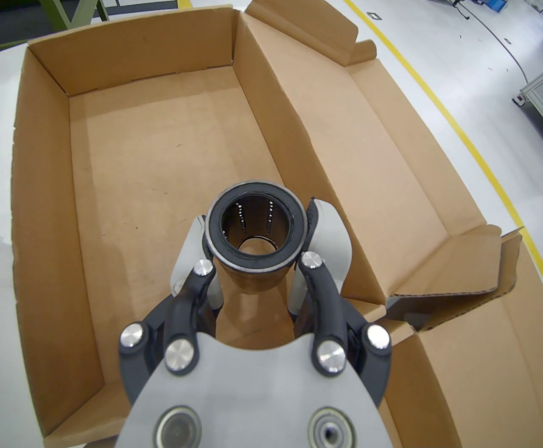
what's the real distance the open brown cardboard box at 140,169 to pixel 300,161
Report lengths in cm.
16.2
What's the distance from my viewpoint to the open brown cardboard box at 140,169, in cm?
20.4
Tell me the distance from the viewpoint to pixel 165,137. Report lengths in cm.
21.9
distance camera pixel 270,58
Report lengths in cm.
18.7
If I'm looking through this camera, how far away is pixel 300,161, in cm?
17.9
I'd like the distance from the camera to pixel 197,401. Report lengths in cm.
4.8
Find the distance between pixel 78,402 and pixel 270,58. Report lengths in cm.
30.7
